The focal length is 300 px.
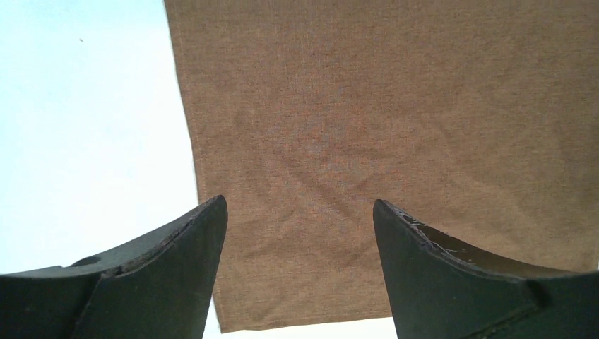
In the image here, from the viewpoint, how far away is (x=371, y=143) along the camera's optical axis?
0.33m

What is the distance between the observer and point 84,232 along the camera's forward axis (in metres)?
0.32

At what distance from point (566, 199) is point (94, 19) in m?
0.54

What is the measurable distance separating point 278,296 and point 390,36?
0.31 m

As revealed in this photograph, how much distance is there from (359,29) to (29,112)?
33.0 centimetres

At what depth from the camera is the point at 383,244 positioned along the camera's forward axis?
130 mm

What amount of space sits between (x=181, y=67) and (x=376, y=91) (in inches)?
7.74

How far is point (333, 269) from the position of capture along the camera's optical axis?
34.9cm

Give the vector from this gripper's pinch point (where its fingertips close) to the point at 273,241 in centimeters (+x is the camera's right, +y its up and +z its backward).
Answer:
(-2.9, -6.1, -18.7)

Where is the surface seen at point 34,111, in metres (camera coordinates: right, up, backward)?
(-0.256, 0.057, -0.288)

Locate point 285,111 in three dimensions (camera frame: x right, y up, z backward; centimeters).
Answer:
(-1.6, 6.0, -31.0)

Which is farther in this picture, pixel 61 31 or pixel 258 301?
pixel 258 301

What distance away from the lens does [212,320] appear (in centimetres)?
34.9

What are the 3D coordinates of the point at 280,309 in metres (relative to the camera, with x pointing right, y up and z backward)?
(-0.024, -0.163, -0.355)

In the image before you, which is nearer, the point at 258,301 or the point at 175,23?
the point at 175,23

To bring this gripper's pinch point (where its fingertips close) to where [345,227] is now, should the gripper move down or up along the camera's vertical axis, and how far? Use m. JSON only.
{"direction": "down", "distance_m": 0.046}

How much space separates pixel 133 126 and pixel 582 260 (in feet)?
1.80

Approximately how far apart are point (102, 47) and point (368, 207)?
0.31 m

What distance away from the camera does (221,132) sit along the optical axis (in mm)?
308

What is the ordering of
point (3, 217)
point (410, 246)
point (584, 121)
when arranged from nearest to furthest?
1. point (410, 246)
2. point (3, 217)
3. point (584, 121)

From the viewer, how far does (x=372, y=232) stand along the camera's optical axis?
1.132 feet

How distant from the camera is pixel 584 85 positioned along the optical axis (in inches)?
13.12

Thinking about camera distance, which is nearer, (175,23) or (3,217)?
(175,23)

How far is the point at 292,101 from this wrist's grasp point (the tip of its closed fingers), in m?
0.18

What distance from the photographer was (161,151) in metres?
0.31

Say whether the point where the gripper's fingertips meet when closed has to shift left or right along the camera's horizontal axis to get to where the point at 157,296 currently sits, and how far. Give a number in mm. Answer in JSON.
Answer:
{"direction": "left", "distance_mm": 37}

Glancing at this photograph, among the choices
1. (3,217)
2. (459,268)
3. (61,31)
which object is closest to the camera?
(459,268)
